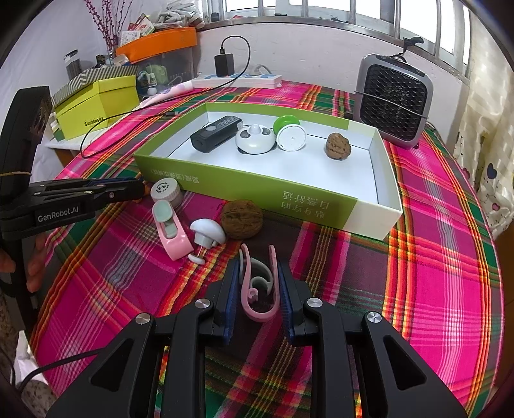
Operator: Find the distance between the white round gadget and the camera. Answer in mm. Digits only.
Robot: 203
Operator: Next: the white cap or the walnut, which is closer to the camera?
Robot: walnut
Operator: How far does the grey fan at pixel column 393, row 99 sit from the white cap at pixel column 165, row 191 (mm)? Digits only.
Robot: 304
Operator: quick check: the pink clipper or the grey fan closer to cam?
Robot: pink clipper
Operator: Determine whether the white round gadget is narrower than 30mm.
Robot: No.
